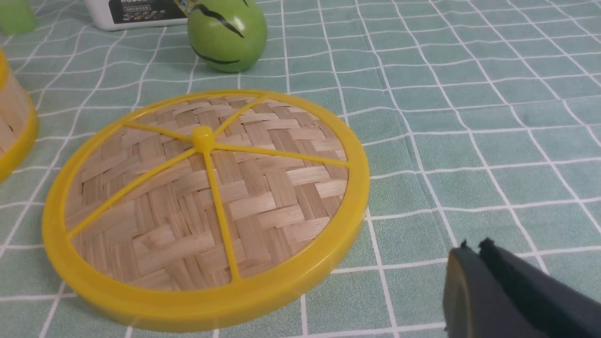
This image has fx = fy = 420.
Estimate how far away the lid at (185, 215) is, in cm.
25.9
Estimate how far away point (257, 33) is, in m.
0.40
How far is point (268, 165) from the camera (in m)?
0.28
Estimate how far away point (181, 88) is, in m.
0.41
